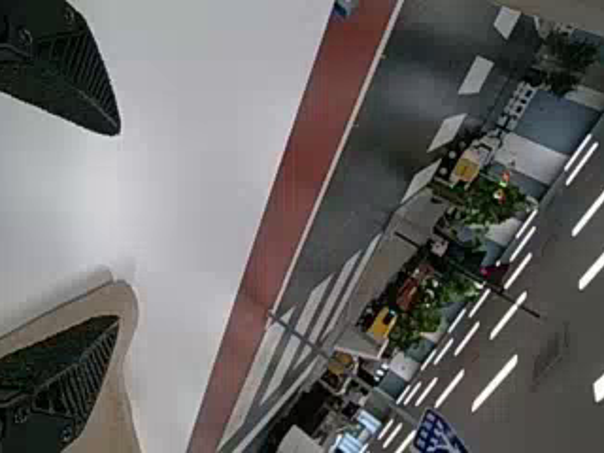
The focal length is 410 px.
Given the spot at pixel (x=555, y=133) and the spot at pixel (x=459, y=72), return the one closer to the camera.
the spot at pixel (x=459, y=72)
For this image, determine the depth of the spot at pixel (x=363, y=429). In cm, please.
933cm
i need the depth for the spot at pixel (x=406, y=321)
In cm, please.
964cm
The spot at pixel (x=155, y=78) and the spot at pixel (x=389, y=153): how much farther off is the second one (cm)?
418cm
How far into the scene is the spot at pixel (x=231, y=136), counting from the camera (cm)?
41cm
Estimate how far the spot at pixel (x=231, y=136) lies from the spot at pixel (x=555, y=133) in the physical scene. In cm, please.
1437cm
